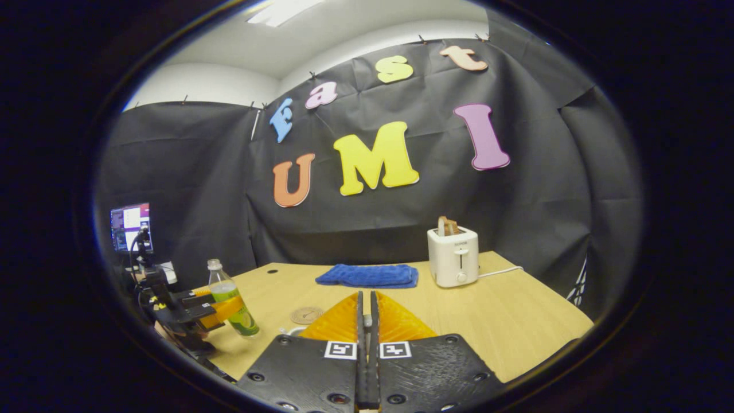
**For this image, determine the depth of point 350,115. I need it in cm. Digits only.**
81.3

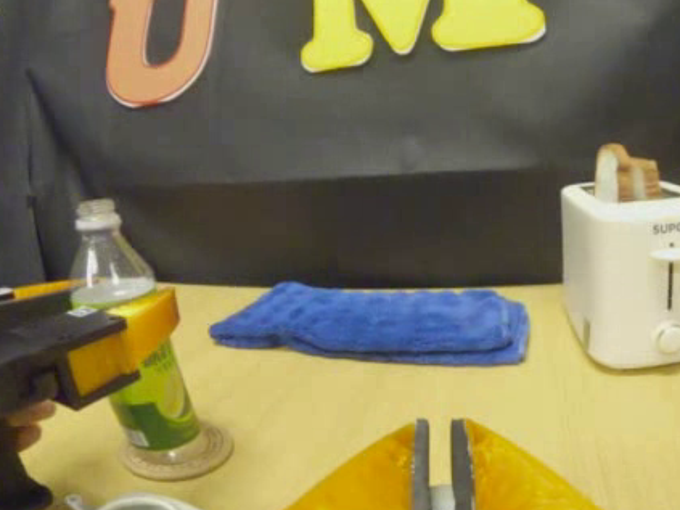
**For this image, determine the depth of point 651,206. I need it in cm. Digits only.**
34.6

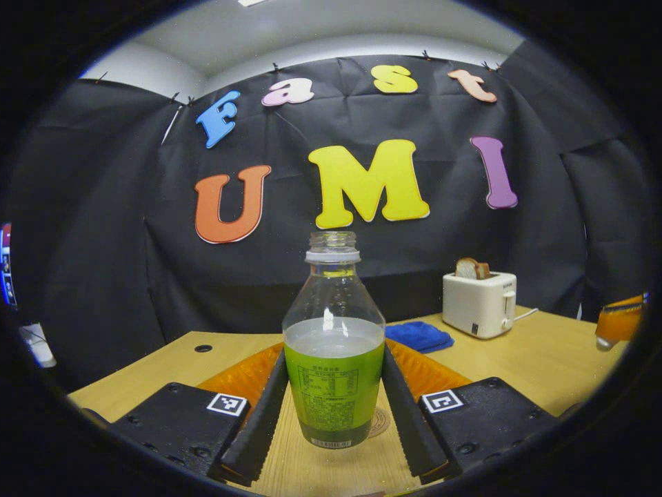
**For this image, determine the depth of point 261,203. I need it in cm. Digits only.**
61.2

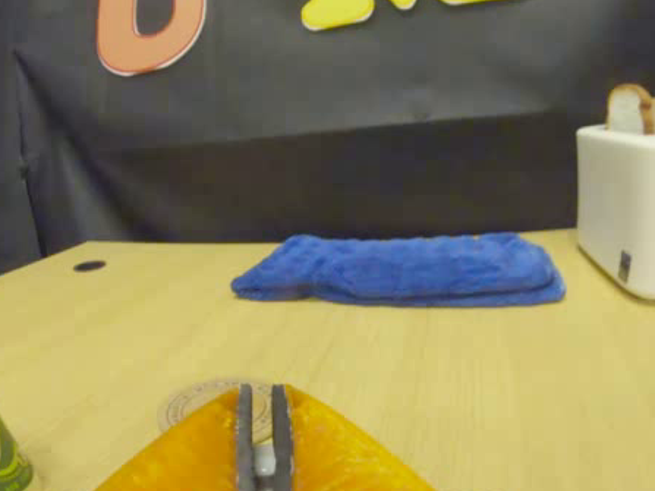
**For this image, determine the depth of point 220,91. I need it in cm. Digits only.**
69.2

